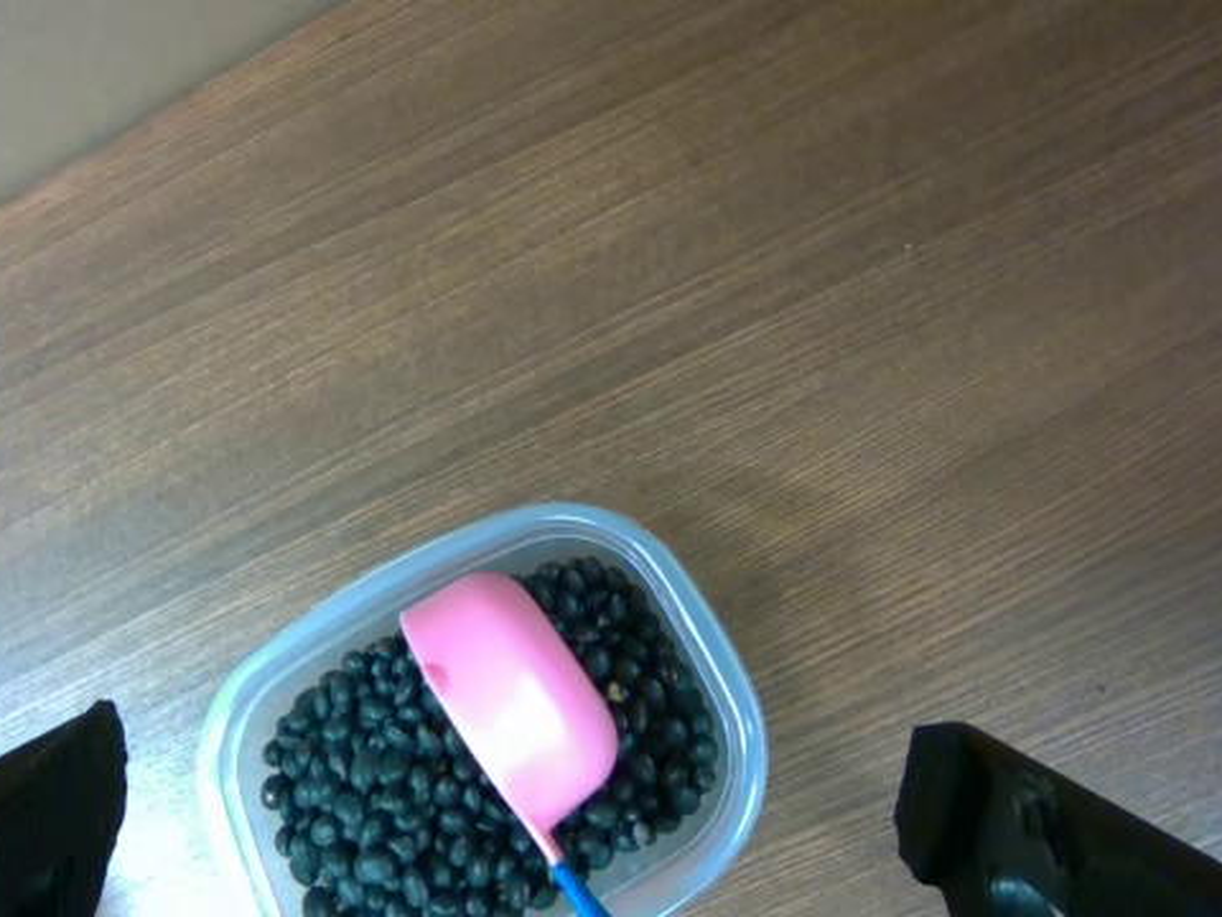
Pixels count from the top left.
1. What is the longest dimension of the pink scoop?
approximately 0.069 meters
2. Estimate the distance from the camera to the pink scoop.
approximately 0.215 meters
